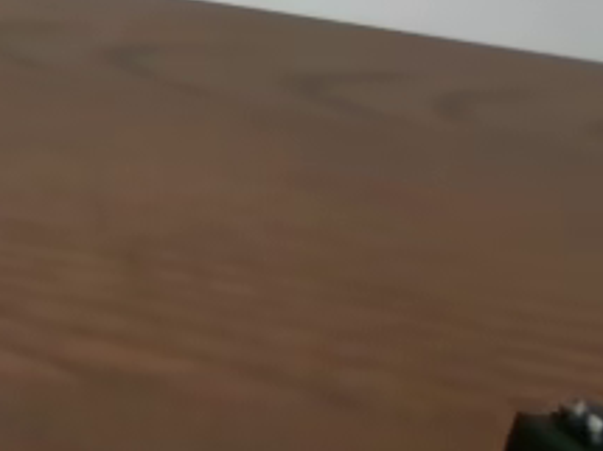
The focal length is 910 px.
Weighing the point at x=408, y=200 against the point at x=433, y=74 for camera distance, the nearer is the point at x=408, y=200.
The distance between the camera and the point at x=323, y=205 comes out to 17.8 inches.
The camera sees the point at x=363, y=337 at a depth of 15.1 inches.
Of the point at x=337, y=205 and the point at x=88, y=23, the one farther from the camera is the point at x=88, y=23.
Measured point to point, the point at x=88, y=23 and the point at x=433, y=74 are 8.9 inches apart.
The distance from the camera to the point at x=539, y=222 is 19.6 inches.
